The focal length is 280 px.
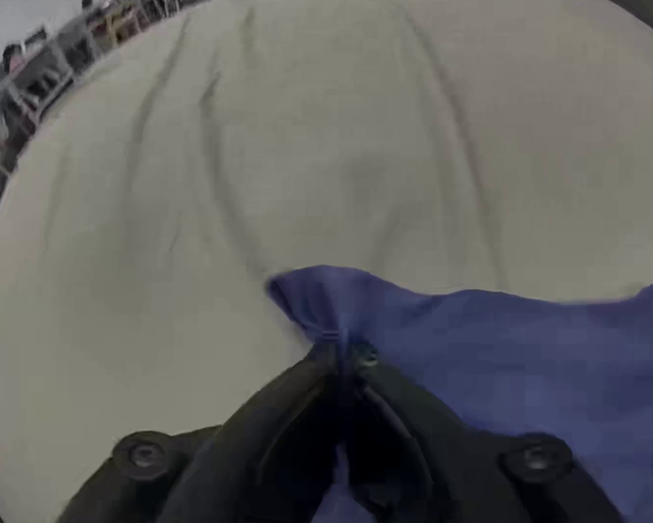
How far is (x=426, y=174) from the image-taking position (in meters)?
0.156

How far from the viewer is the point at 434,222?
145mm

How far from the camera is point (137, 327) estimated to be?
16.1cm

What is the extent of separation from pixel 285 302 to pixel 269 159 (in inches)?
4.07

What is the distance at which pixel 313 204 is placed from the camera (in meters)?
0.165

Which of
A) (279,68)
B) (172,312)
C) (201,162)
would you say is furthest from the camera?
(279,68)

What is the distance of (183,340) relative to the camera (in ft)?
0.497

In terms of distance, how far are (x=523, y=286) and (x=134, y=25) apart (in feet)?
18.092

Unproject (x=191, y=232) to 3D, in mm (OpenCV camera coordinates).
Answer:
(-94, -18, 178)

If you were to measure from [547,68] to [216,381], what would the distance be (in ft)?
1.282

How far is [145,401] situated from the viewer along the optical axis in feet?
0.466

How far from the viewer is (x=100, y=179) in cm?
24.0

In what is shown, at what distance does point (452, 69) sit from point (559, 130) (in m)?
0.110

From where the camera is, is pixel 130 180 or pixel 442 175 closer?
pixel 442 175

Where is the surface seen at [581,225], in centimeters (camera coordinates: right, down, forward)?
(15.7, -1.5, 12.2)

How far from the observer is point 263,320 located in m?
0.146

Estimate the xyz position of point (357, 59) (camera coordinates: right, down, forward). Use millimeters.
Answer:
(28, -194, 218)

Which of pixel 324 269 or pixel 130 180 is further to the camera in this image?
pixel 130 180

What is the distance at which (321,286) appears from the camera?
6.12 inches

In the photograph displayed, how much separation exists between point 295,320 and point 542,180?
17.7 centimetres

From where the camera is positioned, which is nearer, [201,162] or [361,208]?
[361,208]

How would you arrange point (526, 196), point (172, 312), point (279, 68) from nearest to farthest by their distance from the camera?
point (526, 196) → point (172, 312) → point (279, 68)
